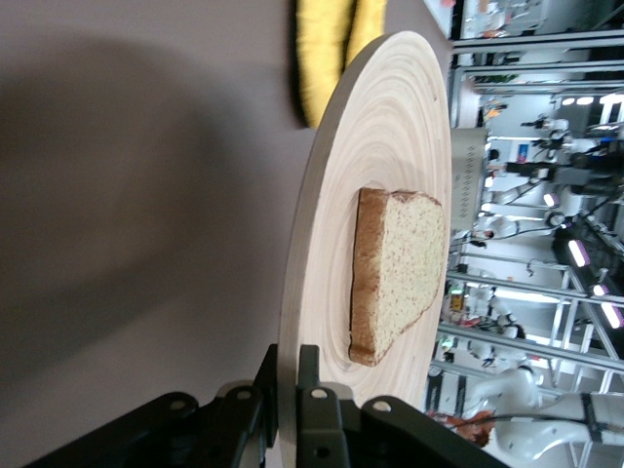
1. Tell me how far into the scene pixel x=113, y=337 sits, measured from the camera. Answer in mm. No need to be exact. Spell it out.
Two hundred nine millimetres
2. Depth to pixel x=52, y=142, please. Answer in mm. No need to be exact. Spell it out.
One hundred sixty-seven millimetres
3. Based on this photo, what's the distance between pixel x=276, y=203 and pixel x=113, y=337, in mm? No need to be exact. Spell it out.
One hundred ninety-one millimetres
